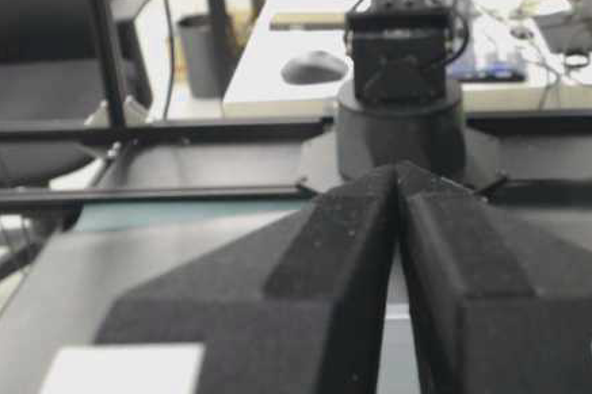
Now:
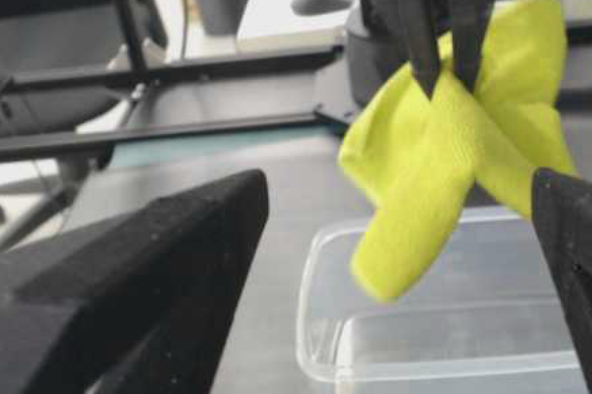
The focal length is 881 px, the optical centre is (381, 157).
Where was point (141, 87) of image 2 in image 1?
[118, 146]
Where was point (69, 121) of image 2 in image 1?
[39, 176]
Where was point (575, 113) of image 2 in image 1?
[571, 205]
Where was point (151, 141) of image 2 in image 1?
[122, 204]
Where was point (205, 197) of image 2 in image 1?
on the gripper
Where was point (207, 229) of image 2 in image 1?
on the gripper
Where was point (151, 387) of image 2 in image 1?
on the gripper
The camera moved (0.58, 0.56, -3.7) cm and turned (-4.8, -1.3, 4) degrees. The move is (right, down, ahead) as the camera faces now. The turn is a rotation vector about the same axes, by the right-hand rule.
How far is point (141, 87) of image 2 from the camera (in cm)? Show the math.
Match in image 1: (118, 146)
Lens distortion: small
With the camera's turn undone = (118, 146) rotated by (4.8, 1.3, -4) degrees = (136, 90)
Shift in x = 136 - 141 = -5 px, too small to triangulate
Depth ≈ 88.2 cm
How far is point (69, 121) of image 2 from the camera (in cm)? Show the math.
Match in image 1: (39, 176)
Lens distortion: small
With the camera's turn undone = (39, 176) rotated by (4.8, 1.3, -4) degrees = (61, 125)
Shift in x = 61 - 69 = -8 px, too small to triangulate
Depth ≈ 126.7 cm
